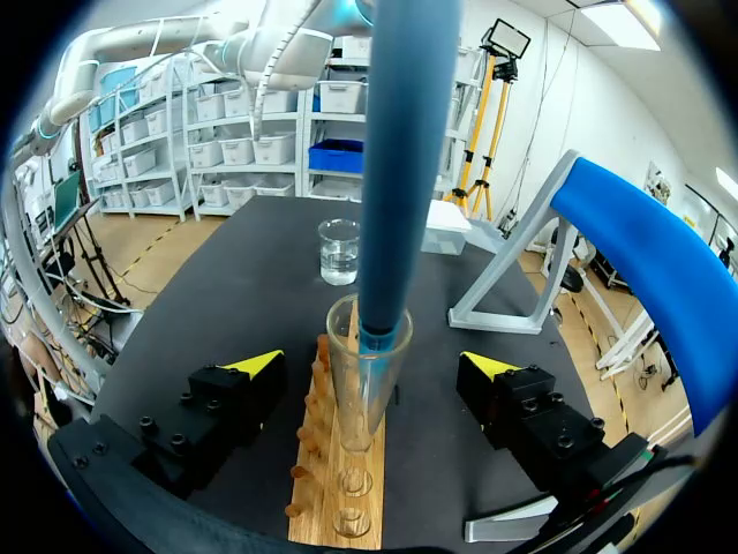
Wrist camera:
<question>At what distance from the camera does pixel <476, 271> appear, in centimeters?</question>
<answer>44 centimeters from the camera.</answer>
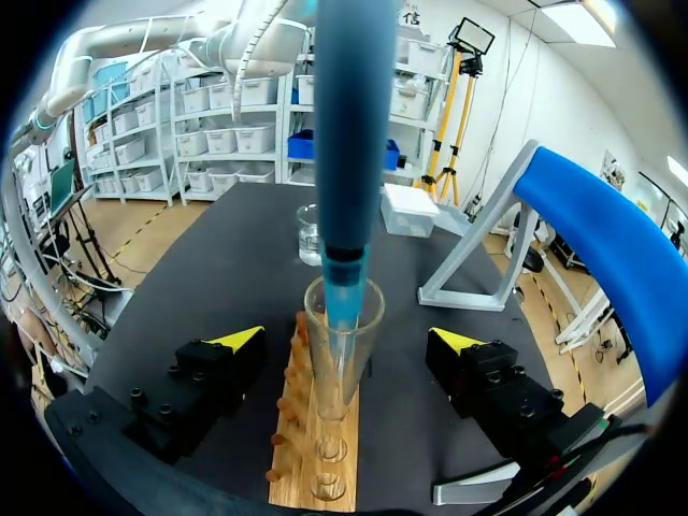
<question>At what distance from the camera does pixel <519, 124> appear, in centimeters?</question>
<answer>167 centimeters from the camera.</answer>
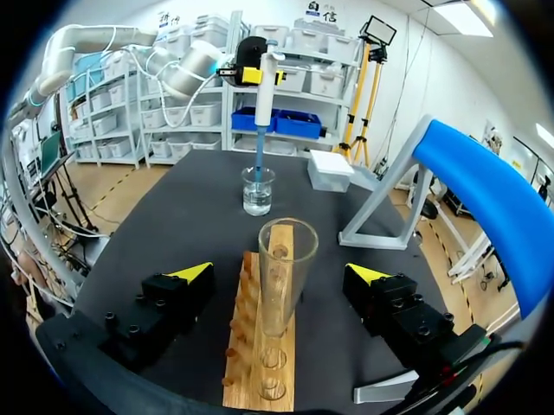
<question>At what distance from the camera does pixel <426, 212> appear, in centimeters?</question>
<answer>121 centimeters from the camera.</answer>
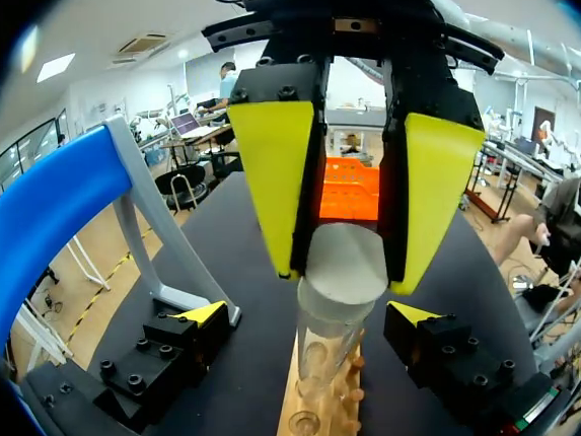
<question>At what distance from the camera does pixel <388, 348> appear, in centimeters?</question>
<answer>21 centimeters from the camera.</answer>
